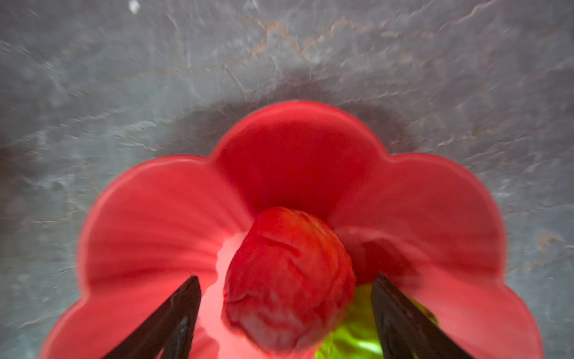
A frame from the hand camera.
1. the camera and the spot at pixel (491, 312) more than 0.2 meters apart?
No.
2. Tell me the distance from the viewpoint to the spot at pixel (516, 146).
Approximately 0.152 meters.
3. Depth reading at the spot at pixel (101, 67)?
Approximately 0.139 meters.
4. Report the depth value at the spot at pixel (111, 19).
Approximately 0.137 meters.
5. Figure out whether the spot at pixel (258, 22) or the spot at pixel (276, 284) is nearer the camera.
The spot at pixel (276, 284).
